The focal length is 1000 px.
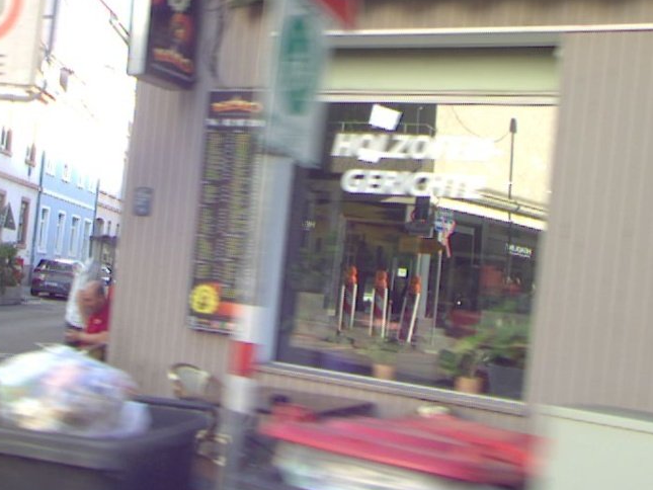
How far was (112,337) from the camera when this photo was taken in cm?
744

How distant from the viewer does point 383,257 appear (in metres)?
19.7

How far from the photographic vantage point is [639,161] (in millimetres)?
6093

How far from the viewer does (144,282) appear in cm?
736

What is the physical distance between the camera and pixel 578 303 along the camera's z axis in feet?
20.2

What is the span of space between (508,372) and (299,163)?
13.6 feet

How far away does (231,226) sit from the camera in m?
6.98

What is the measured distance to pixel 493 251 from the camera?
16754 millimetres

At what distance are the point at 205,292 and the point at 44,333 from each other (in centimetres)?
1408

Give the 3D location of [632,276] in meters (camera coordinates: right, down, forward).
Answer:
(1.73, 0.18, 6.06)

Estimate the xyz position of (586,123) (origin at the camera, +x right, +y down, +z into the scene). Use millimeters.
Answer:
(1512, -694, 6230)

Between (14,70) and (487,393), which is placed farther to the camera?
(487,393)

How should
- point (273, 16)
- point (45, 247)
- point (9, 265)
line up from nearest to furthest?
point (273, 16) < point (9, 265) < point (45, 247)

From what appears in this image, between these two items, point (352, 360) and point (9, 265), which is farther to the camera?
point (9, 265)

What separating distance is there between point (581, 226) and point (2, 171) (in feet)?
115

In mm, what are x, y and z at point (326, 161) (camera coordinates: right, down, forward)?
(-8, -232, 2926)

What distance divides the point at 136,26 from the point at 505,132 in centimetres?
609

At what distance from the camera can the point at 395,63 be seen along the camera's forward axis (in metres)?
7.21

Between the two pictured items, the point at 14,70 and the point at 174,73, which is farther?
the point at 174,73

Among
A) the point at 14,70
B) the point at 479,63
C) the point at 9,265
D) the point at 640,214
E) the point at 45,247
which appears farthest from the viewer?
the point at 45,247

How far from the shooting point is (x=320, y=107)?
293 centimetres

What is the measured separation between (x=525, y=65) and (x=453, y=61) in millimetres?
493

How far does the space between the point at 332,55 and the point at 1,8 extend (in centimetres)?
341
